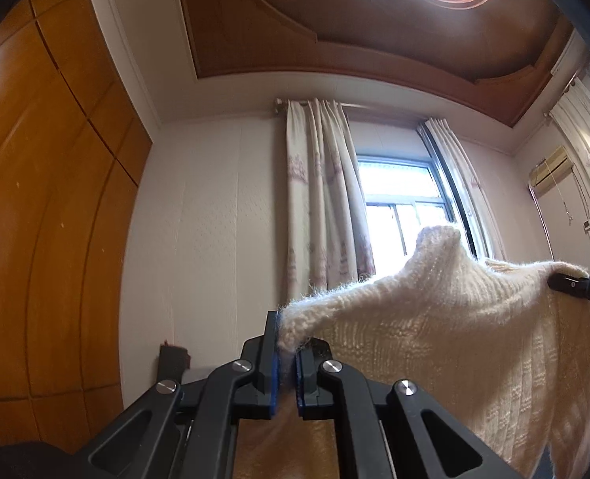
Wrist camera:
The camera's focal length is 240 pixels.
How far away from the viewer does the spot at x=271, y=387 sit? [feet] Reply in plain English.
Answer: Around 0.2 feet.
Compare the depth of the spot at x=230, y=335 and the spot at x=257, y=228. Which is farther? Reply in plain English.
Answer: I'd go with the spot at x=257, y=228.
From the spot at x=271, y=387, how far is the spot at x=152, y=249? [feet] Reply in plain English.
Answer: It comes to 5.5 feet.
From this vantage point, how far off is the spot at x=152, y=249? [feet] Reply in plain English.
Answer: 4.7 feet or so.
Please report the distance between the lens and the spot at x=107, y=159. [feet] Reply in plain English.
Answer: About 3.8 feet from the camera.
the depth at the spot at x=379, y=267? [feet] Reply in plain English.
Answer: Its depth is about 5.2 feet.
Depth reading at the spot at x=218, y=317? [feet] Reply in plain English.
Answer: Its depth is about 4.3 feet.
